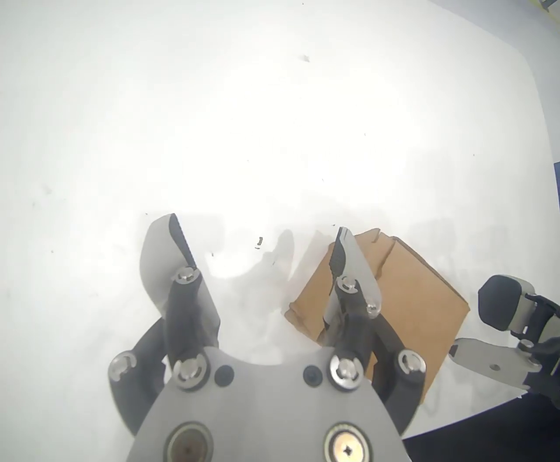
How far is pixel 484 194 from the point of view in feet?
0.862

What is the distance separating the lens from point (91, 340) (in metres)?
0.160

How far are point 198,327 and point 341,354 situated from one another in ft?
0.155

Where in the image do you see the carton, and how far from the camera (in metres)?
(420,306), 0.132 metres

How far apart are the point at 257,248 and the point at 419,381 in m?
0.147

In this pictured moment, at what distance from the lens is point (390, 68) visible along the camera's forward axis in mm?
248

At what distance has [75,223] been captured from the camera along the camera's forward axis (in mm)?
167

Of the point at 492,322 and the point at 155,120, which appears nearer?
the point at 155,120

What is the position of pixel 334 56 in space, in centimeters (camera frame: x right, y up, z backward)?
(7.2, 20.2, -23.2)

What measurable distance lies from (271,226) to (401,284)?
11.5 cm

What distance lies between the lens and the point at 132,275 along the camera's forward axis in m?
0.172

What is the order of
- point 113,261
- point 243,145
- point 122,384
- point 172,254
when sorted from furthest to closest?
point 243,145
point 113,261
point 172,254
point 122,384

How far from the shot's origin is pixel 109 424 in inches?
6.14

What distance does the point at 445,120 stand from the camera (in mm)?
260

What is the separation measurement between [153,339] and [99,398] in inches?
6.13

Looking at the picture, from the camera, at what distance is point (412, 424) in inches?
8.35

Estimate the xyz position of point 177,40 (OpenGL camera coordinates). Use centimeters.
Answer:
(-9.4, 19.0, -19.7)

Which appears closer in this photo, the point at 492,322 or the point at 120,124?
the point at 120,124
